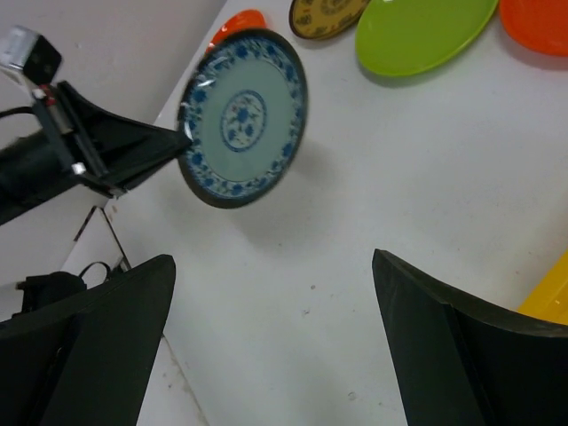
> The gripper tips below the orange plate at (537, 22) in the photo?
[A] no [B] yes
[B]
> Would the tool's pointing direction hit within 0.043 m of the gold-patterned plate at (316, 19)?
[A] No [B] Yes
[A]
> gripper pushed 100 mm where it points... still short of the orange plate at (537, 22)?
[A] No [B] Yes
[B]
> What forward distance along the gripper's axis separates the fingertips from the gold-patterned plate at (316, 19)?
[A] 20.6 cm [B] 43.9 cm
[B]
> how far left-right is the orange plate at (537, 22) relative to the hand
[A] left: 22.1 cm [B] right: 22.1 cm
[B]
